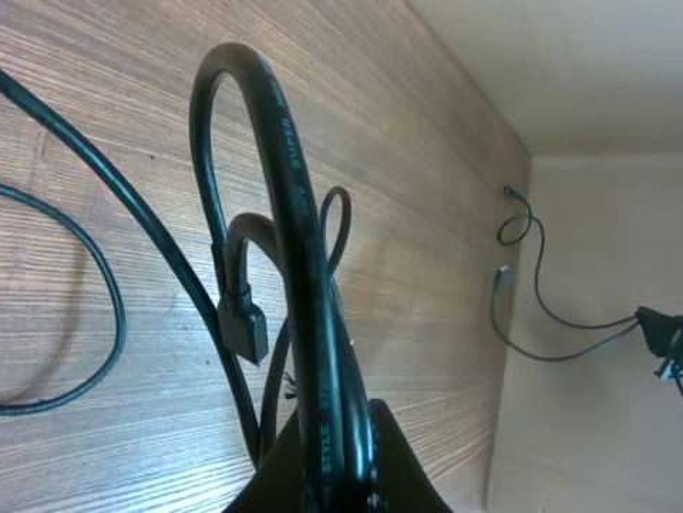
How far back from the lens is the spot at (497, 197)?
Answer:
866 mm
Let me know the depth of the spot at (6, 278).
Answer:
254 mm
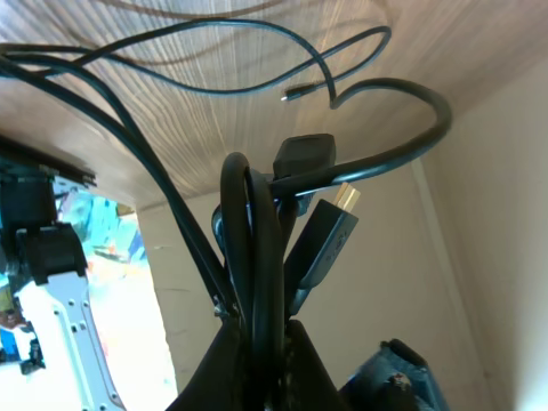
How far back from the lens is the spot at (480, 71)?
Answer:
564 mm
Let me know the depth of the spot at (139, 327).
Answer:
2329 mm
